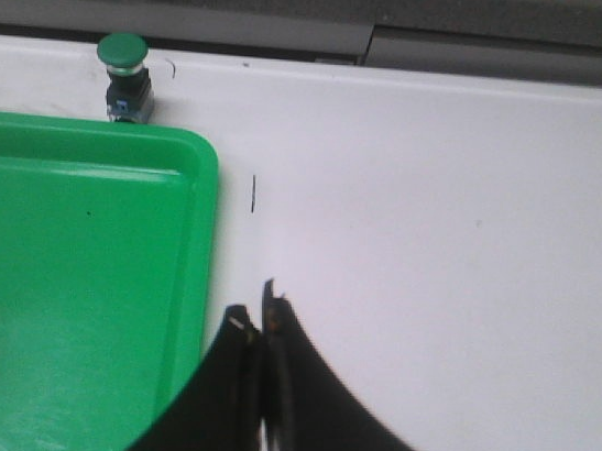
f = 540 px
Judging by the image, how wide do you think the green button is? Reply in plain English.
The real width of the green button is roughly 1.4 inches.
